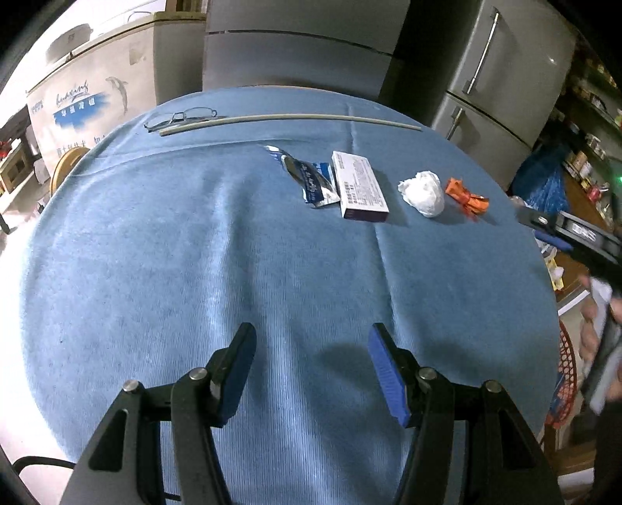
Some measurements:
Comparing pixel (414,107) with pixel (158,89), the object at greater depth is pixel (414,107).
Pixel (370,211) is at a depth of 22.3cm.
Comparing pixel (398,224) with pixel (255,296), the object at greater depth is pixel (398,224).
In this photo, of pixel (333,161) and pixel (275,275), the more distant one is pixel (333,161).
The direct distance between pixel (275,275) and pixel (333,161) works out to 16.6cm.
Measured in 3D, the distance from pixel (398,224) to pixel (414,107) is 98.6cm.
